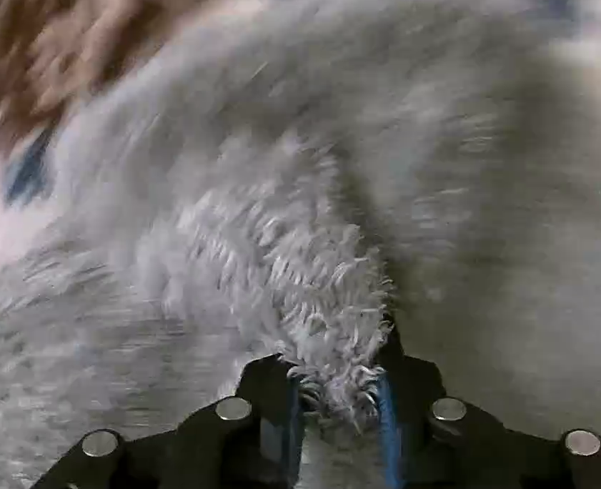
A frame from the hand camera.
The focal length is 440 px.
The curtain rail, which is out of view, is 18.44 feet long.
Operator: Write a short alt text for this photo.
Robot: A black robotic gripper pinches a fluffy grey fabric in a blurry close-up.
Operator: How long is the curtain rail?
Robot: The curtain rail is 18.44 feet long.
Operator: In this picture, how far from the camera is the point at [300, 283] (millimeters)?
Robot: 102 millimeters.
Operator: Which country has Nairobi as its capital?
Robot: Kenya
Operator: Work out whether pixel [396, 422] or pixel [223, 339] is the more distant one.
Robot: Pixel [223, 339].
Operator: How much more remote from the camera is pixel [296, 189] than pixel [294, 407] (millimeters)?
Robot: 25 millimeters.
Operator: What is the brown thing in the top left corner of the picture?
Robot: It is a blurry, textured brown material that looks soft or shaggy.
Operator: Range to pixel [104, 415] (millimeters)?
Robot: 113 millimeters.
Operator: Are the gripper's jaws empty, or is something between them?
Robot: Something is between them
